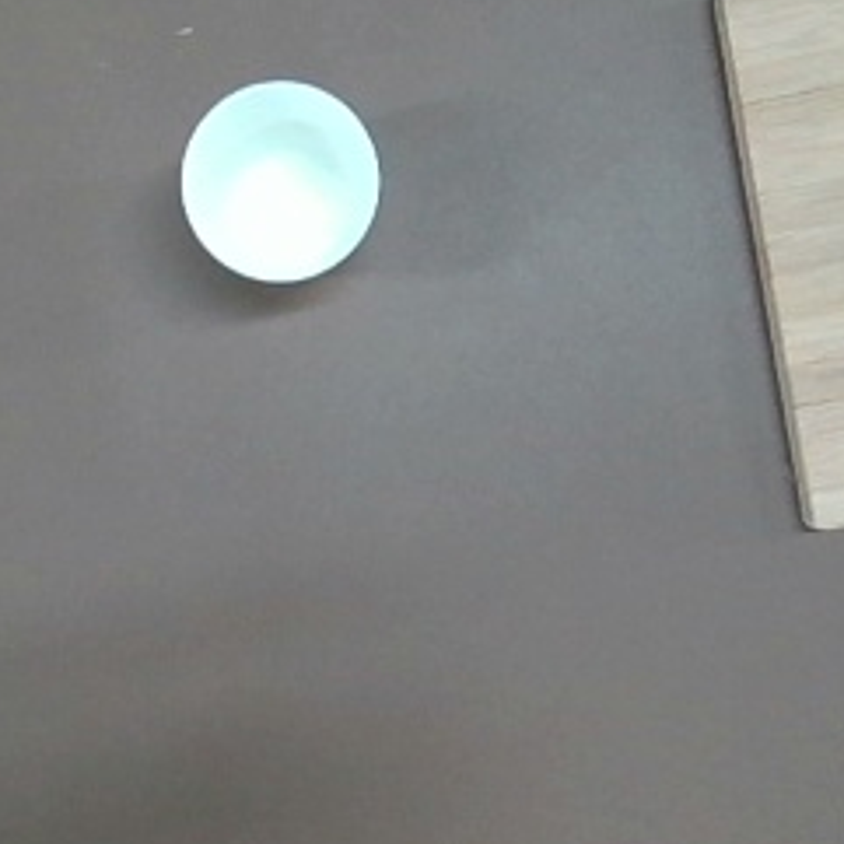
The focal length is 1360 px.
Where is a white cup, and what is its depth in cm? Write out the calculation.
Pixel: (278, 169)
Edge pixels: (183, 182), (379, 182)
Size in pixels = 379 - 183 = 196 px
Physical size: about 7.7 cm
Depth = focal length * physical size / size in pixels = 1360 * 7.7 / 196 = 53.4 cm
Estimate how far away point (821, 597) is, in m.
0.604
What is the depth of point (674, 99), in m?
0.590
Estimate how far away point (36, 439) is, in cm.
61.6
